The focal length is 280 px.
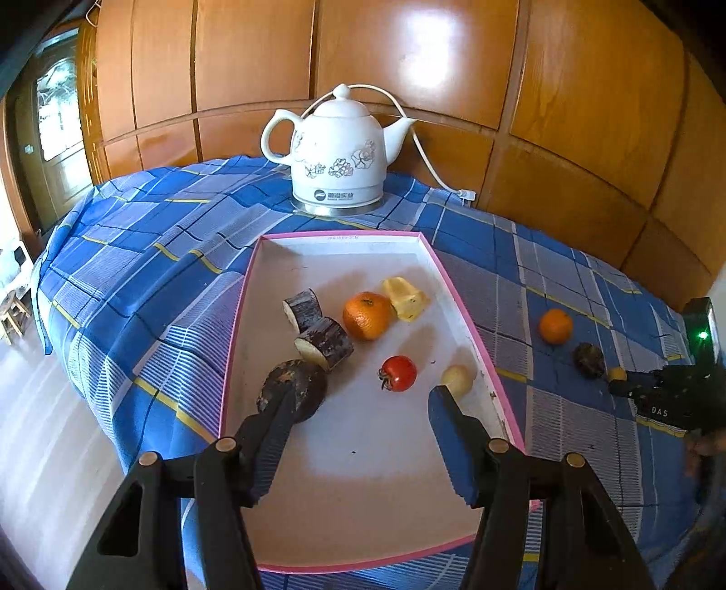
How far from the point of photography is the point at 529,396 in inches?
8.27

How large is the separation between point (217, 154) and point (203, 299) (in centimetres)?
61.2

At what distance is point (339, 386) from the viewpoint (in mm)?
204

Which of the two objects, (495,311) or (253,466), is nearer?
(253,466)

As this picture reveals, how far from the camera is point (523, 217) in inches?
18.74

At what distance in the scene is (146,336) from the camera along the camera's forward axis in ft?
0.683

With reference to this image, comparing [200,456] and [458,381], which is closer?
[200,456]

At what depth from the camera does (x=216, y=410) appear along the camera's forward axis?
17.1 cm

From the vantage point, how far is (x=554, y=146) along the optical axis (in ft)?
1.155

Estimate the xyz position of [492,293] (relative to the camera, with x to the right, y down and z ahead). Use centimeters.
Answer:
(15.6, -2.7, 30.4)

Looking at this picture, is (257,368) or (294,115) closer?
(257,368)

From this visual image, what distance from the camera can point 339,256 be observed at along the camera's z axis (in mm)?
317

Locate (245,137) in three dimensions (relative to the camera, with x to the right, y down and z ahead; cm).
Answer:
(-29.3, -45.3, 55.8)

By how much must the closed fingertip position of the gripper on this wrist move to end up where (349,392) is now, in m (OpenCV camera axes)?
(-0.008, 0.022, 0.070)

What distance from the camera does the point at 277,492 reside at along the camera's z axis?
14.5 centimetres

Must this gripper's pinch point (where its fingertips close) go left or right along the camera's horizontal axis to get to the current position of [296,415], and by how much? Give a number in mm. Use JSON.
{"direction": "left", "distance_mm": 39}

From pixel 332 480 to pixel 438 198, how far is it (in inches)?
19.39

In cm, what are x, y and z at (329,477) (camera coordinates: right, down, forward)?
(-2.0, 10.3, 15.6)

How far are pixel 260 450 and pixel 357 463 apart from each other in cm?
11.1

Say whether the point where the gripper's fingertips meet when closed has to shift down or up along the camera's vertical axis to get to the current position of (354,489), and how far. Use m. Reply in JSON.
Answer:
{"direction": "down", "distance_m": 0.075}

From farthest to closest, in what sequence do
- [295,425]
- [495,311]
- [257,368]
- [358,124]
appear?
[358,124] → [495,311] → [257,368] → [295,425]

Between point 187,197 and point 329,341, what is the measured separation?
1.625ft

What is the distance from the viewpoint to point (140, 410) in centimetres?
16.9

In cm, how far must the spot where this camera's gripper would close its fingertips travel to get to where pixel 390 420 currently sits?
7.2

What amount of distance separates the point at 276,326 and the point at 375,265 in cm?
13.4

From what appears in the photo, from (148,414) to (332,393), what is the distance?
0.158 metres

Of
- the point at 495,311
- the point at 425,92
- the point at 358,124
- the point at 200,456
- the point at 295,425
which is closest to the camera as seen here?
the point at 200,456
